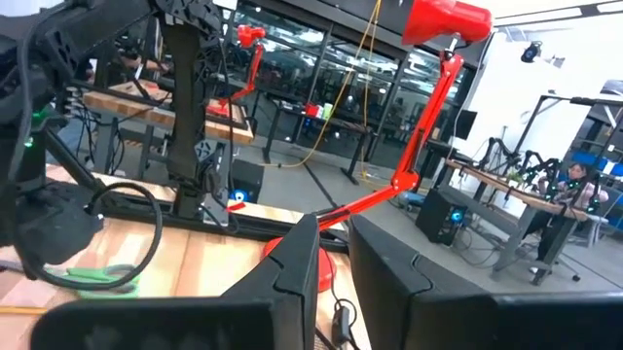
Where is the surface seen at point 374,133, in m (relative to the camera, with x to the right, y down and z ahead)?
(1.037, -0.634, 5.191)

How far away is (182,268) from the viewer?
20.09 inches

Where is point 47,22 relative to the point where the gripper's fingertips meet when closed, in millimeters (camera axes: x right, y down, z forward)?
(-250, -154, 174)

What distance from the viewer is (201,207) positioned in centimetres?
62.5

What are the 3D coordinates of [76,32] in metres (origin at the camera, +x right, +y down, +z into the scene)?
(-0.225, -0.134, 0.299)

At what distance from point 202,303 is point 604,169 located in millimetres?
4367

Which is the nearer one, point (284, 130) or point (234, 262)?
point (234, 262)

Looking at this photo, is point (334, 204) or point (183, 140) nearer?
point (183, 140)

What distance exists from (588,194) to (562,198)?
1.287ft

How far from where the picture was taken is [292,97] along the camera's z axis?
190.68 inches

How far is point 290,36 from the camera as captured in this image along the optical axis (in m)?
4.631

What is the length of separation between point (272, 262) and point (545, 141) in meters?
4.494

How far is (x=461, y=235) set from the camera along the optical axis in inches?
138.33

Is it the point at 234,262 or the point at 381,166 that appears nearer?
the point at 234,262

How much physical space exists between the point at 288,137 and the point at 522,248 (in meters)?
3.366

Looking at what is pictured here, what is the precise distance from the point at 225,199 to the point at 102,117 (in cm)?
122.4

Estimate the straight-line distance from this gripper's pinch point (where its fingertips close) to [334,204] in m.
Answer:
3.552

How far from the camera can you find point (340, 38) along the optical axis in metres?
4.736

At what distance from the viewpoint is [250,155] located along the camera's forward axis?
4.539m

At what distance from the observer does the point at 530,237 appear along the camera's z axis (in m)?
3.224

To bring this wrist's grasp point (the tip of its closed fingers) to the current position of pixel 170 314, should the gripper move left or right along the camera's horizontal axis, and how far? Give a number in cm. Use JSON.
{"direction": "left", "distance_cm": 2.5}

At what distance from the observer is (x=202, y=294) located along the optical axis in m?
0.471

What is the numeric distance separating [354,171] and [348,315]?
486.6 centimetres

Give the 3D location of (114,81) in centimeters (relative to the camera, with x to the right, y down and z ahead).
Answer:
(-109.0, -50.5, 173.3)

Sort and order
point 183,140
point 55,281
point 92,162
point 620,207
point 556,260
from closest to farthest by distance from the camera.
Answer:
point 55,281 → point 183,140 → point 92,162 → point 556,260 → point 620,207

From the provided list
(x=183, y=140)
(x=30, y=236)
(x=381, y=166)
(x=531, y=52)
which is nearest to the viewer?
(x=30, y=236)

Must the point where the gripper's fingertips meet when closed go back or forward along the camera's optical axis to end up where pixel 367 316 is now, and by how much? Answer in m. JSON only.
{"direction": "back", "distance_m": 0.024}
